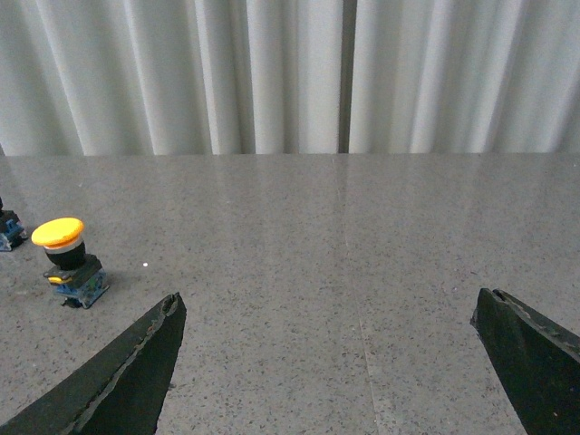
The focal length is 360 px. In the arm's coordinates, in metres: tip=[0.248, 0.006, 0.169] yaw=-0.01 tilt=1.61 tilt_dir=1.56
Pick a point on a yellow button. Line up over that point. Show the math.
Yellow button: at (66, 263)
Going straight down, the gripper lands: below the picture
Error right in the picture ≈ -0.204 m
Error up in the picture ≈ 0.176 m
Picture right, in the arm's axes = (cos(yaw), sin(yaw)) = (cos(-0.01), sin(-0.01)) = (1.000, -0.010)
Picture up, in the arm's axes = (-sin(yaw), cos(yaw)) = (0.010, 1.000)
Move = error right * picture right + error up * picture up = -0.204 * (1.000, -0.010) + 0.176 * (0.010, 1.000) = (-0.202, 0.178) m
Target = tip + move = (0.248, 0.006) + (-0.202, 0.178) = (0.046, 0.184) m
Length of the move = sqrt((-0.202)^2 + 0.178^2) = 0.269 m
Lined up before the move (within 0.02 m)? 0.269 >= 0.02, so no
